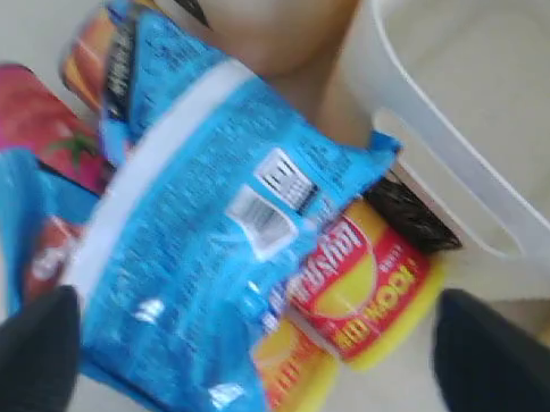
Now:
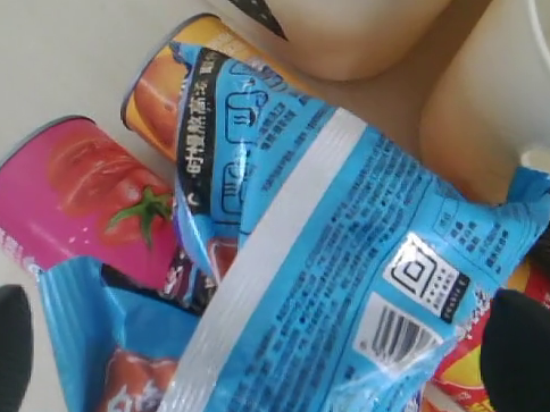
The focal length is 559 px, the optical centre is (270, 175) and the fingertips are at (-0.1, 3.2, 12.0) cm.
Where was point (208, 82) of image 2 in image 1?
[133, 24]
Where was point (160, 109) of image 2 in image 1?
[93, 64]
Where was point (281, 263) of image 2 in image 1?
[177, 149]
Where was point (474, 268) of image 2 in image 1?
[323, 181]
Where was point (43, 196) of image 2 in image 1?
out of view
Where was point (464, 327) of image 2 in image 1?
[312, 221]
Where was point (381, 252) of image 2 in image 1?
[253, 156]
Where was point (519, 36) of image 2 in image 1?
[368, 22]
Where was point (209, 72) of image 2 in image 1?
[135, 16]
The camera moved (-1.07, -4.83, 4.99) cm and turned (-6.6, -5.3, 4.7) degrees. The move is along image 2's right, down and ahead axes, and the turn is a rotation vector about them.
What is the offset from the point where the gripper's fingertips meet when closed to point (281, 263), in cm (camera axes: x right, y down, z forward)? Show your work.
Match in image 1: (177, 149)
Lens distortion: small
Without the rotation = (177, 149) rotated by (6.6, 5.3, -4.7) degrees = (224, 90)
Parallax in y = 90 - 263 = -173 px
Pixels from centre = 90 - 175 = -85 px
Depth = (focal length * move down - pixels from centre * move ahead) / parallax = (559 * (-4.83) - (-85) * 4.99) / (-173) = (-2699.97 - (-424.15)) / (-173) = -2275.82 / (-173) = 13.2 cm
Right of the camera = (x - centre x) * depth / focal length = (281 - 270) * 13.2 / 559 = 0.3 cm
Down from the camera = (y - centre y) * depth / focal length = (263 - 175) * 13.2 / 559 = 2.1 cm
Offset = (right, down, depth) - fingertips = (0.3, 2.1, 13.2) - (-0.1, 3.2, 12.0) = (0.4, -1.1, 1.2) cm
Between the fingers? maybe
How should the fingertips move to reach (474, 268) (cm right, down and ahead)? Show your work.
Match in image 1: (323, 181)
Lens distortion: small
Without the rotation = (323, 181) rotated by (6.6, 5.3, -4.7) degrees = (374, 109)
Parallax in y = 109 - 268 = -159 px
Pixels from centre = 109 - 175 = -66 px
Depth = (focal length * move down - pixels from centre * move ahead) / parallax = (559 * (-4.83) - (-66) * 4.99) / (-159) = (-2699.97 - (-329.34)) / (-159) = -2370.63 / (-159) = 14.9 cm
Right of the camera = (x - centre x) * depth / focal length = (474 - 270) * 14.9 / 559 = 5.4 cm
Down from the camera = (y - centre y) * depth / focal length = (268 - 175) * 14.9 / 559 = 2.5 cm
Offset = (right, down, depth) - fingertips = (5.4, 2.5, 14.9) - (-0.1, 3.2, 12.0) = (5.5, -0.7, 2.9) cm
Between the fingers? no
